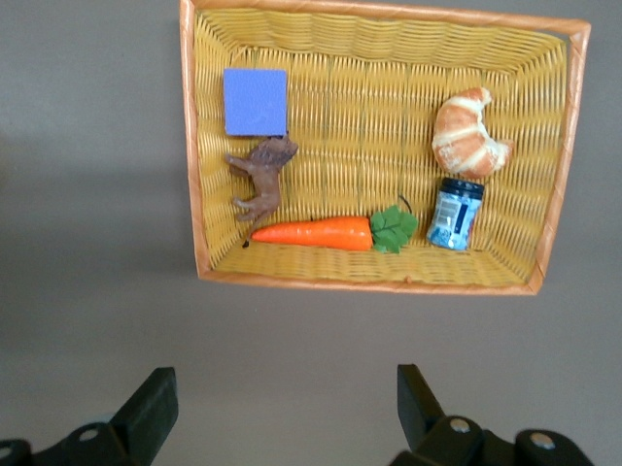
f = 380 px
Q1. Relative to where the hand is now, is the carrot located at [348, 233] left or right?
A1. right

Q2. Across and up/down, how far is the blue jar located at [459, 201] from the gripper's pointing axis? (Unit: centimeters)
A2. 17.6 cm to the right, 6.7 cm up

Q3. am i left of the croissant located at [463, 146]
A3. yep

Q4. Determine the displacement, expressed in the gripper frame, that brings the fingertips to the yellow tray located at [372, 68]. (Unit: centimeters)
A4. 8.0 cm to the right, 21.5 cm up, 28.1 cm forward

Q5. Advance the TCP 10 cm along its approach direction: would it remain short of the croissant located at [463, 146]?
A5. yep

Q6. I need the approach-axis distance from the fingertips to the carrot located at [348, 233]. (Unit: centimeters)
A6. 27.6 cm

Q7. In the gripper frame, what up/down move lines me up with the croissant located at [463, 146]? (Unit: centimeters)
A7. 12.6 cm up

